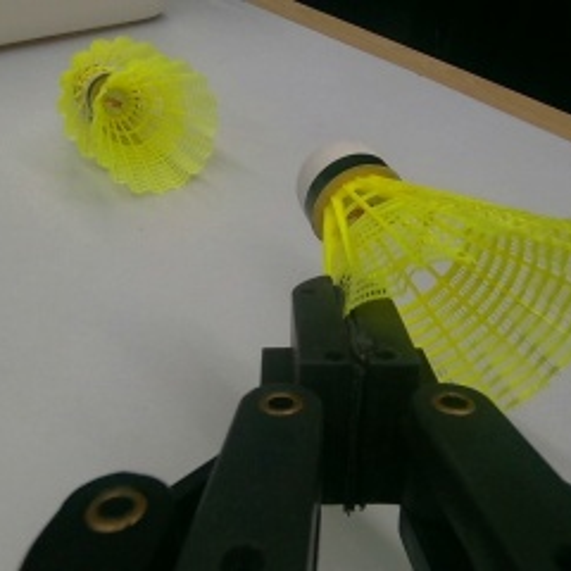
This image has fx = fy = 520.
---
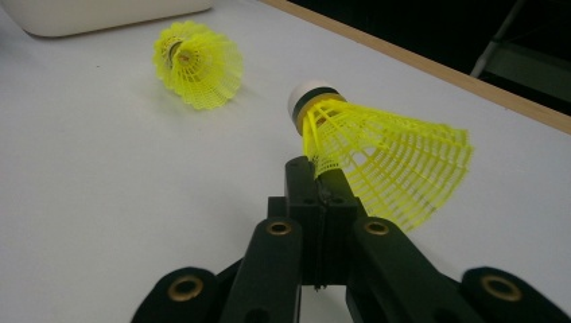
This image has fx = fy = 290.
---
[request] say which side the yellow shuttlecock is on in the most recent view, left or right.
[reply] left
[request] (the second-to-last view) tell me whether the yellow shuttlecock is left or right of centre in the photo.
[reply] left
